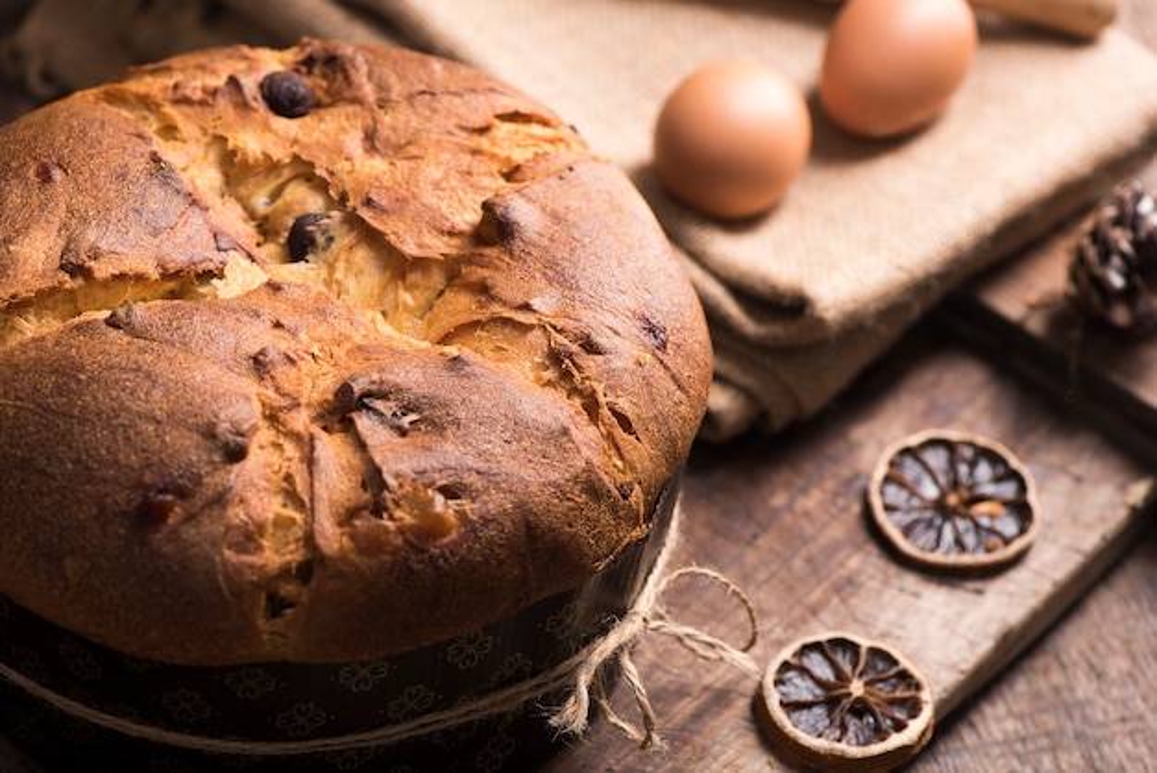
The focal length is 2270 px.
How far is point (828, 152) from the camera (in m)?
0.723
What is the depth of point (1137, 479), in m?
0.680
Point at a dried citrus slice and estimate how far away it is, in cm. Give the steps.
Position in the image: (954, 502)
Endpoints: (871, 478), (1037, 526)
Apparent size = √((1037 − 871)² + (526 − 478)²) = 173 px
Actual size ≈ 5.1 cm
Depth = focal length × actual size / apparent size = 2270 × 5.1 / 173 = 66.9 cm
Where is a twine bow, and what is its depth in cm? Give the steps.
Position in the image: (633, 638)
Endpoints: (557, 729), (734, 585)
Apparent size = √((734 − 557)² + (729 − 585)²) = 228 px
Actual size ≈ 5.8 cm
Depth = focal length × actual size / apparent size = 2270 × 5.8 / 228 = 57.7 cm
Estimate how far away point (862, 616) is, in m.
0.638
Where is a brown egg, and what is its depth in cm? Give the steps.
Position in the image: (732, 139)
Endpoints: (675, 196), (790, 82)
Apparent size = √((790 − 675)² + (196 − 82)²) = 162 px
Actual size ≈ 4.8 cm
Depth = focal length × actual size / apparent size = 2270 × 4.8 / 162 = 67.3 cm
